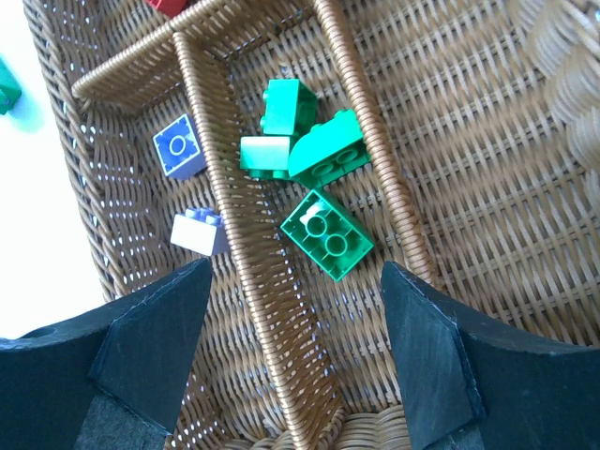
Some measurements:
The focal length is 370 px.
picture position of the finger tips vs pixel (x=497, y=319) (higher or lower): higher
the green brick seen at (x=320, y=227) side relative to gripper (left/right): right
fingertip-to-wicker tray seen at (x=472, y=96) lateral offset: right: 0.098 m
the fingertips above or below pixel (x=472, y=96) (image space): below
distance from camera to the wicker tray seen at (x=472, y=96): 0.207 m
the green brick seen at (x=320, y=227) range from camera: 0.219 m
